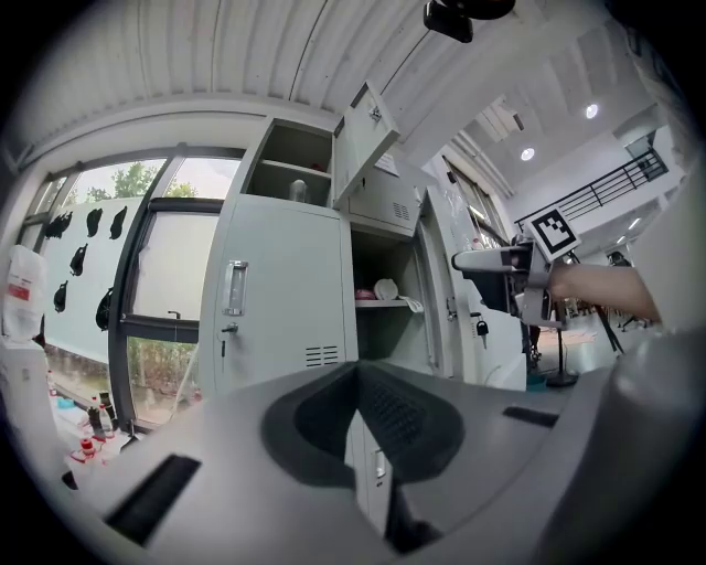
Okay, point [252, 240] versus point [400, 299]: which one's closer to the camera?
Point [252, 240].
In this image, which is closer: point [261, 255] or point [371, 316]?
Point [261, 255].
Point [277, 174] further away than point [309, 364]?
Yep.
